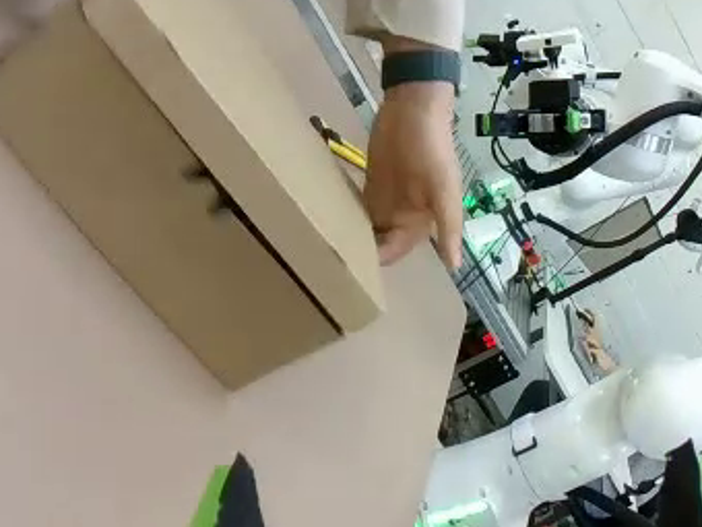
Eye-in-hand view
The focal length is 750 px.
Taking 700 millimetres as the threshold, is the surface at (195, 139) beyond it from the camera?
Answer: No
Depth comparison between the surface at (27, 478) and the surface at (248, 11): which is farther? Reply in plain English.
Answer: Between the surface at (27, 478) and the surface at (248, 11), the more distant from the lens is the surface at (248, 11).
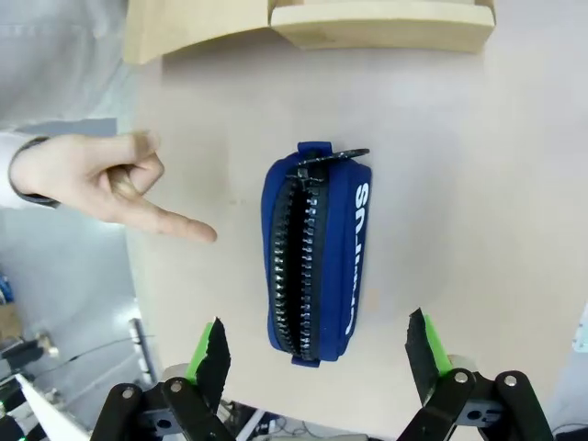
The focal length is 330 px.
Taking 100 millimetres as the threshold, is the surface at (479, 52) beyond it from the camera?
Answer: Yes
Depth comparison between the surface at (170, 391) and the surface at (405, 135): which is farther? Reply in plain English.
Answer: Between the surface at (170, 391) and the surface at (405, 135), the more distant from the lens is the surface at (405, 135).
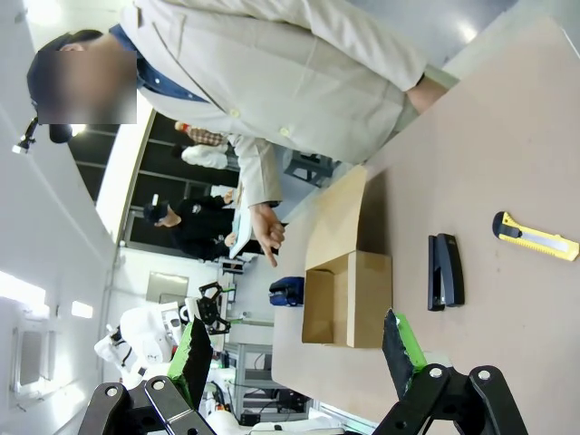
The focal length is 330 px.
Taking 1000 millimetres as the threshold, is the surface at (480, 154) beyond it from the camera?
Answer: No
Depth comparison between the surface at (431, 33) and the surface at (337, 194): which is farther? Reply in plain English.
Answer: Between the surface at (431, 33) and the surface at (337, 194), the more distant from the lens is the surface at (431, 33).
